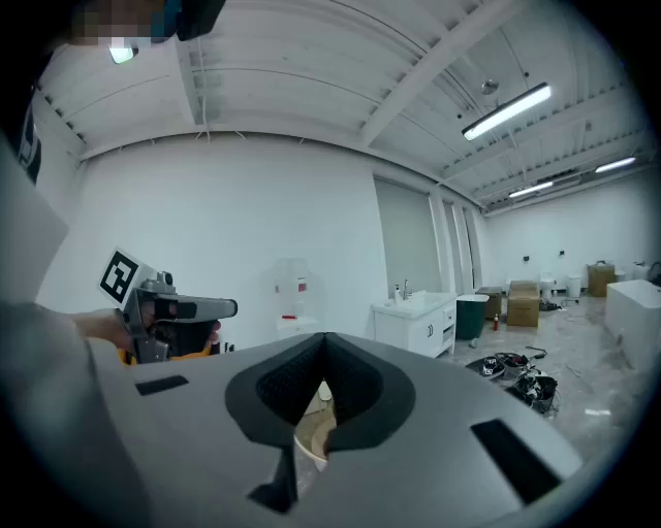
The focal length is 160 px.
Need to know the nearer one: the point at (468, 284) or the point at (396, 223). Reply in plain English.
Should be the point at (396, 223).
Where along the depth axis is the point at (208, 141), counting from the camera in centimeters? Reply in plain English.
About 119 cm.
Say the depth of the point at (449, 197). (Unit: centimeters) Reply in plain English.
About 281 cm.
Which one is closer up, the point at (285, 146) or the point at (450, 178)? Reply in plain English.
The point at (285, 146) is closer to the camera.
